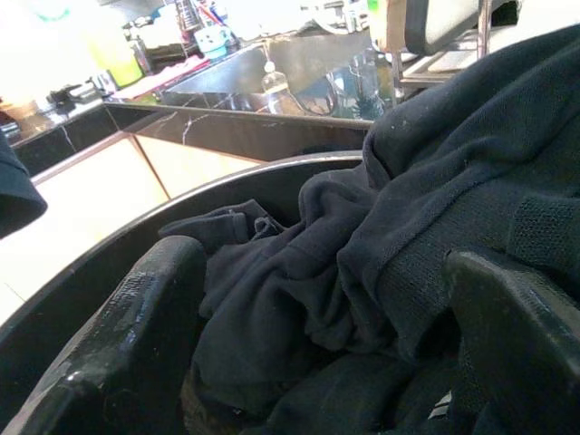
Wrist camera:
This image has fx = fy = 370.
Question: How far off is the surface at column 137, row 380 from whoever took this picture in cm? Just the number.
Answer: 6.1

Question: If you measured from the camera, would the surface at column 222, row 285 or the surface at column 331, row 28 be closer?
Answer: surface at column 222, row 285

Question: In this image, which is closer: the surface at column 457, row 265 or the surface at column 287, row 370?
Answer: surface at column 457, row 265

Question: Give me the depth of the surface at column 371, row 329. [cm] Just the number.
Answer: 17.2

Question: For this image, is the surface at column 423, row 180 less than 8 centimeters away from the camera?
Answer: No.

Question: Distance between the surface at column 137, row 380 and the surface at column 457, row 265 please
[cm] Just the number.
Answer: 7.6

